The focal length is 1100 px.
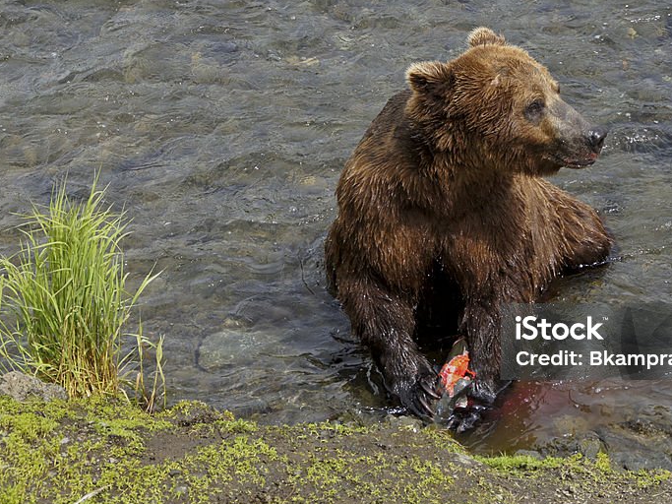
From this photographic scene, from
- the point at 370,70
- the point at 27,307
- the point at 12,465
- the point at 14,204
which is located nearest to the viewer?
the point at 12,465

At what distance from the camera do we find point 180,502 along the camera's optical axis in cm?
402

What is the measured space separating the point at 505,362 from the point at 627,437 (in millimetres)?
866

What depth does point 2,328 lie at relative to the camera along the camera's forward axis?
19.1ft

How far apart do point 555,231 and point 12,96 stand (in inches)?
175

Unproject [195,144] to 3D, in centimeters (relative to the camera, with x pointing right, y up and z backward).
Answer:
(-102, 78, -805)

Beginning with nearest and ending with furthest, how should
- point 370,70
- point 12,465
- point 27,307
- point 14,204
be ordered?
1. point 12,465
2. point 27,307
3. point 14,204
4. point 370,70

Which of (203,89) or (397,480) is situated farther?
(203,89)

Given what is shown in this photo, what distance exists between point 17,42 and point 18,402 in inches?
213

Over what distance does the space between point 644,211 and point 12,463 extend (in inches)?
183

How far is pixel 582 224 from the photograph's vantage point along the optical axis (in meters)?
6.74

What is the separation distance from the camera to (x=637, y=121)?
315 inches

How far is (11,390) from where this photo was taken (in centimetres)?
474

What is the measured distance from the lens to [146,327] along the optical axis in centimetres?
617

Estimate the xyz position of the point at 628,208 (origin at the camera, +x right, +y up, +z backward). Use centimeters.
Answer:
(197, 30, -730)

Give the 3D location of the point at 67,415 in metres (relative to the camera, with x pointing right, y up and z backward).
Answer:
(-1.08, -0.66, -4.52)

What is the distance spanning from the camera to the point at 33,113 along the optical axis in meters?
8.39

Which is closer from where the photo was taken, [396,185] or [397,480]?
[397,480]

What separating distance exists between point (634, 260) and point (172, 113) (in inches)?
144

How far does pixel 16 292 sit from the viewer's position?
4.98 m

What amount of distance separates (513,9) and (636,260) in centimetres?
339

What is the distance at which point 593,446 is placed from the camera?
4.92 m
